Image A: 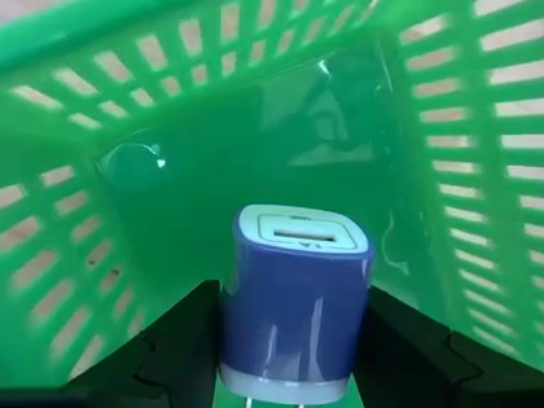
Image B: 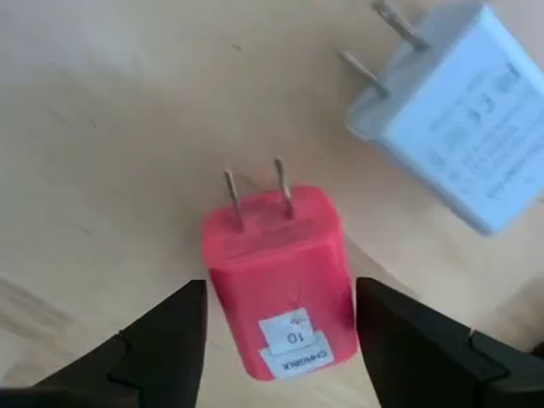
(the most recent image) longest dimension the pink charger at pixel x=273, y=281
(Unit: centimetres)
4.9 cm
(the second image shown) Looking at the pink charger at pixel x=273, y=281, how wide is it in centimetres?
3.3 cm
